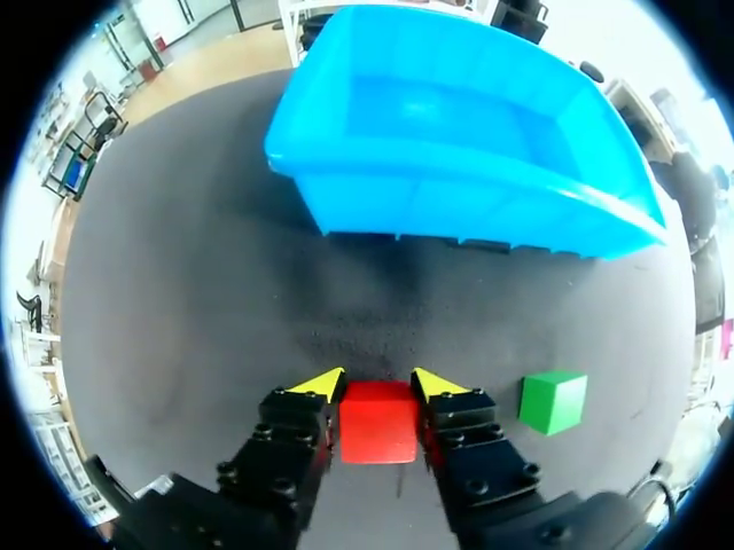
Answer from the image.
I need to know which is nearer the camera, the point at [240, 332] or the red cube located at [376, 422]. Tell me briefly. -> The closer one is the red cube located at [376, 422].
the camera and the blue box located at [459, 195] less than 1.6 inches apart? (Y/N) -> N.
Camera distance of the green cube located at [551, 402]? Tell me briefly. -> I'd estimate 3.4 inches.
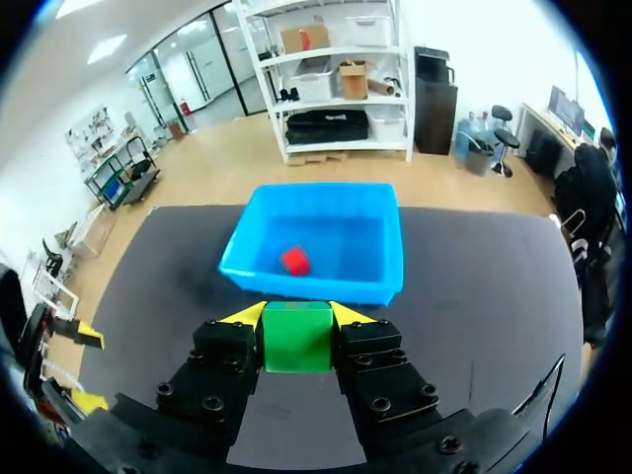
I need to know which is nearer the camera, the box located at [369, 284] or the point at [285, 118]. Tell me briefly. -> The closer one is the box located at [369, 284].
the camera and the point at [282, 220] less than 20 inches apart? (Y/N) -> Y.
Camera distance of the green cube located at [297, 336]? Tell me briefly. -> I'd estimate 3.3 inches.
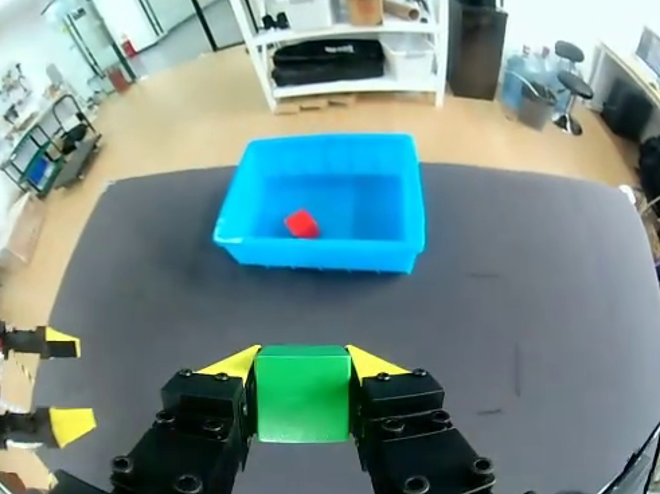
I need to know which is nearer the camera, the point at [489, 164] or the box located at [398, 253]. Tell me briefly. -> The closer one is the box located at [398, 253].
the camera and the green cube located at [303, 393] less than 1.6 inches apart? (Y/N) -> N.
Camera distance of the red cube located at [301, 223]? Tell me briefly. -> I'd estimate 13.4 inches.
